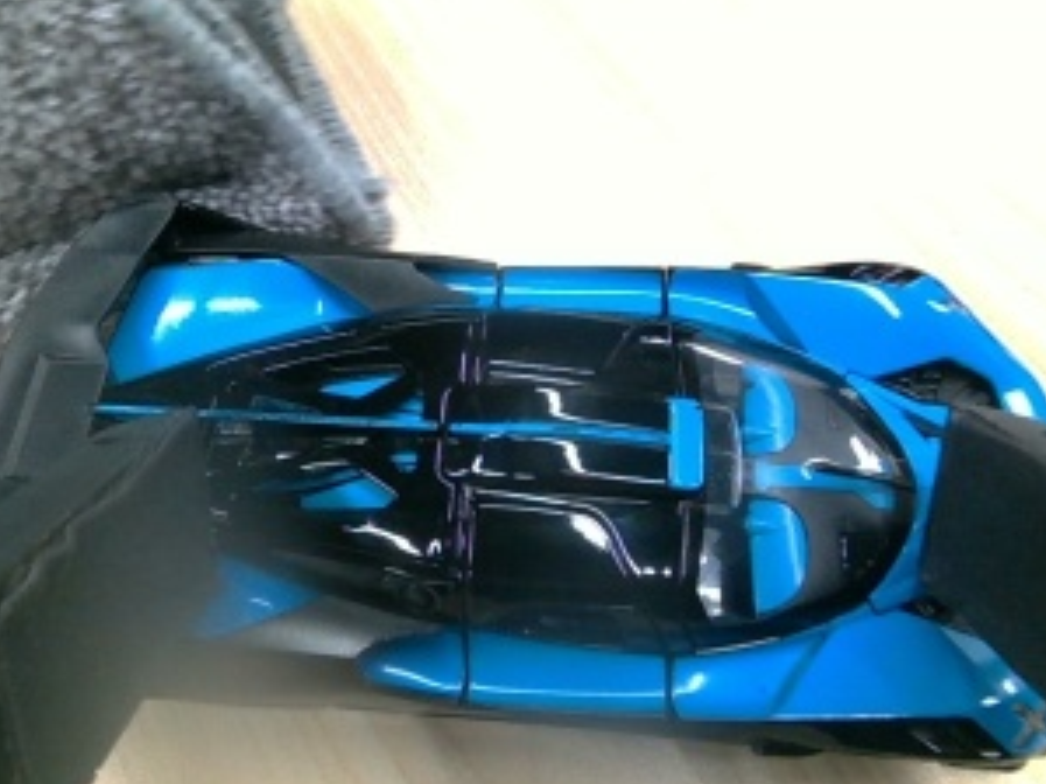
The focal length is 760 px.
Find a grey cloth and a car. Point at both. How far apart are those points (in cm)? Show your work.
Grey cloth: pixel (110, 89), depth ≈ 10.5 cm
Car: pixel (575, 474), depth ≈ 9.0 cm
Gap across the image ≈ 8.1 cm
Depth gap = 10.5 - 9.0 = 1.5 cm
Distance = √(gap across the image² + depth gap²) = √(8.1² + 1.5²) = 8.2 cm
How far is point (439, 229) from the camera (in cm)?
14.7
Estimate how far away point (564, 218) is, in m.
0.15
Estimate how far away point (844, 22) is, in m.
0.17
